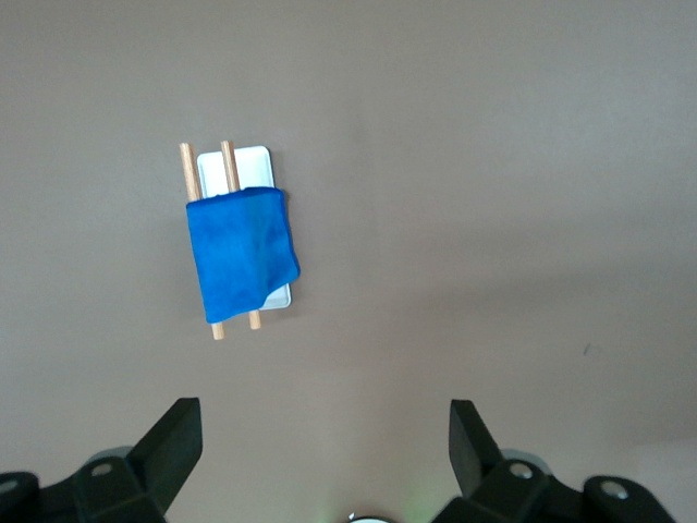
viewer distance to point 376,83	60.2cm
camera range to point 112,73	60.9cm
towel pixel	240,259
